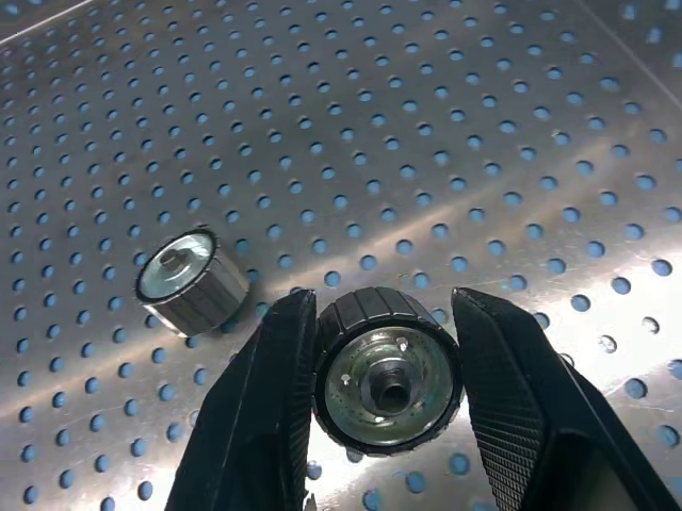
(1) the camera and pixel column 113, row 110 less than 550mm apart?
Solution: Yep.
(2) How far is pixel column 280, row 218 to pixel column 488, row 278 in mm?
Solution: 105mm.
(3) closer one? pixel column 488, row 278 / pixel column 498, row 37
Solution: Pixel column 488, row 278.
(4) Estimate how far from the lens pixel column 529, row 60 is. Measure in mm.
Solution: 224mm.
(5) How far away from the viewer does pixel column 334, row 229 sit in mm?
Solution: 209mm.
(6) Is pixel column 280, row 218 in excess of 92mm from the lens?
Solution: Yep.
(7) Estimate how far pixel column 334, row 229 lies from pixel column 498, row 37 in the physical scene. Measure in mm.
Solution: 144mm.
